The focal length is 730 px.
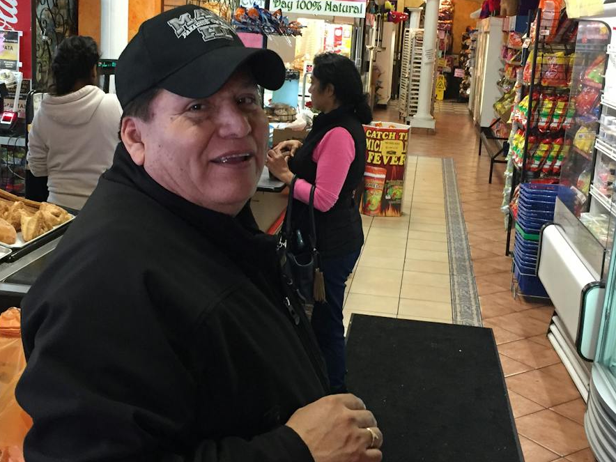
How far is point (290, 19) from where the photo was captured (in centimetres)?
773

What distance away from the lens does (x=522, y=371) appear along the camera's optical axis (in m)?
4.67

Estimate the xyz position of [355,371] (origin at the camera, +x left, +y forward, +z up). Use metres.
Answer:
(-0.28, 4.45, -0.84)

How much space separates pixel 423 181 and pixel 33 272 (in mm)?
8503

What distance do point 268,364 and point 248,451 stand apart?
0.13 m

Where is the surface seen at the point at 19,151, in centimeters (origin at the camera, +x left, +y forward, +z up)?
(259, 639, 71)

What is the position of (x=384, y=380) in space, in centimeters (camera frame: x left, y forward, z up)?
(-44, 436, -87)

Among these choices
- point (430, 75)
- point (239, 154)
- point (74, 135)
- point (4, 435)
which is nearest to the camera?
point (239, 154)

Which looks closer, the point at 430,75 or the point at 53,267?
the point at 53,267

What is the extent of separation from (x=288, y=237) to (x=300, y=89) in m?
5.10

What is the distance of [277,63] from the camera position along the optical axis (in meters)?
1.26

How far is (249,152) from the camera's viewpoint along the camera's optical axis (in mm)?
1248

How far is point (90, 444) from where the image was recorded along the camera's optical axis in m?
0.99

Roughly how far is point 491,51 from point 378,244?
9845 millimetres

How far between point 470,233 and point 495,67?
8395 mm

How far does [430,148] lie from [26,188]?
11.1 metres

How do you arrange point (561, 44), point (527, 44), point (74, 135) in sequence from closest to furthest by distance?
1. point (74, 135)
2. point (561, 44)
3. point (527, 44)

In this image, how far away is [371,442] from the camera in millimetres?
1213

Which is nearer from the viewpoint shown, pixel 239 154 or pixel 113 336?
pixel 113 336

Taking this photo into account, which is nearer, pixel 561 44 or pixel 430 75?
pixel 561 44

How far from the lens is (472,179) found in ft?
36.3

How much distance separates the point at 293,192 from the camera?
3599 millimetres

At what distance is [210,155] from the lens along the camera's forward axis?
1.21m
